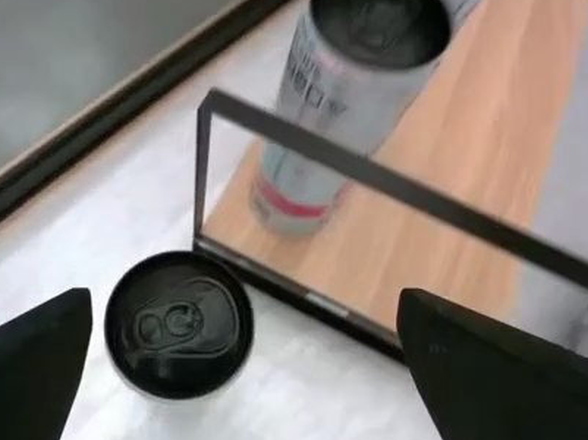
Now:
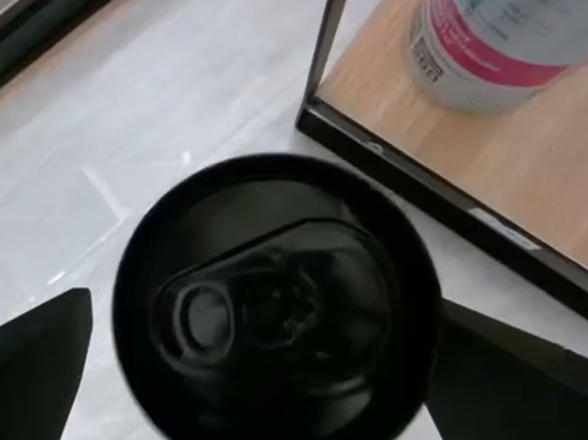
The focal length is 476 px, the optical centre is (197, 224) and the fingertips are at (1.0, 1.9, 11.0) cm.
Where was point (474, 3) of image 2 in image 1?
[273, 177]
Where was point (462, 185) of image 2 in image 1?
[297, 280]
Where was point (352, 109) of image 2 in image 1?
[225, 239]
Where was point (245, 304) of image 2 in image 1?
[168, 319]
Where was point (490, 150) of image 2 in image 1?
[309, 257]
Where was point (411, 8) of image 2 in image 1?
[247, 179]
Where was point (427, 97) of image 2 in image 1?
[267, 228]
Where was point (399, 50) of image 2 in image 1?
[247, 202]
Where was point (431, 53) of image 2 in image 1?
[262, 203]
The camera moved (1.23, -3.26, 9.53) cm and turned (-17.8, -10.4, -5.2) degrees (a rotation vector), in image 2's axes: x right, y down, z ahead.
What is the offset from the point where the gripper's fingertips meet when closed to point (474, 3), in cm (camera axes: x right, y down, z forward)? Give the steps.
Same point in image 1: (273, 177)
Lens distortion: small
With the camera's turn undone = (273, 177) rotated by (17.8, 10.4, 5.2) degrees = (389, 23)
Parallax in x = 389 − 474 = -85 px
Pixels from centre = 389 − 197 = 192 px
Depth = (focal length × move right − pixels from centre × move ahead) / parallax = (476 × 1.23 − 192 × 9.53) / (-85) = (585.48 − 1829.76) / (-85) = -1244.28 / (-85) = 14.6 cm
Right of the camera ≈ 8.6 cm
Down from the camera ≈ -6.9 cm
Offset = (right, down, depth) − fingertips = (8.6, -6.9, 14.6) − (1.0, 1.9, 11.0) = (7.6, -8.8, 3.6) cm
Is that point where the fingertips would close? no
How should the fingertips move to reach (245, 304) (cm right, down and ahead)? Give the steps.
Same point in image 1: (168, 319)
Lens distortion: small
With the camera's turn undone = (168, 319) rotated by (17.8, 10.4, 5.2) degrees = (253, 171)
Parallax in y = 171 − 304 = -133 px
Pixels from centre = 171 − 224 = -53 px
Depth = (focal length × move down − pixels from centre × move ahead) / parallax = (476 × (-3.26) − (-53) × 9.53) / (-133) = (-1551.76 − (-505.09)) / (-133) = -1046.67 / (-133) = 7.9 cm
Right of the camera = (x − centre x) × depth / focal length = (245 − 197) × 7.9 / 476 = 0.8 cm
Down from the camera = (y − centre y) × depth / focal length = (304 − 224) × 7.9 / 476 = 1.3 cm
Offset = (right, down, depth) − fingertips = (0.8, 1.3, 7.9) − (1.0, 1.9, 11.0) = (-0.2, -0.6, -3.1) cm
Is that point where the fingertips would close? maybe
